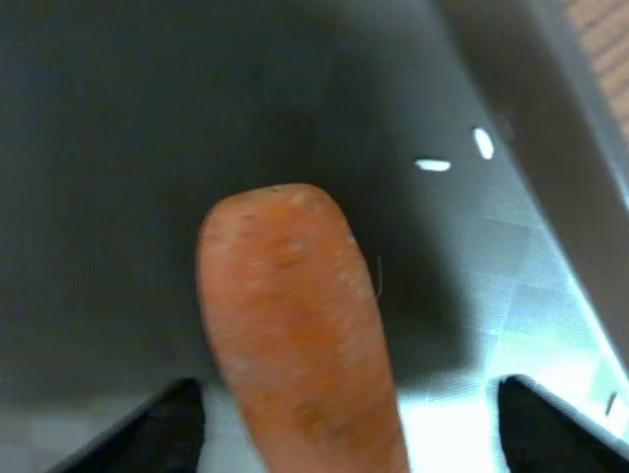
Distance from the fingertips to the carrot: 1.2 inches.
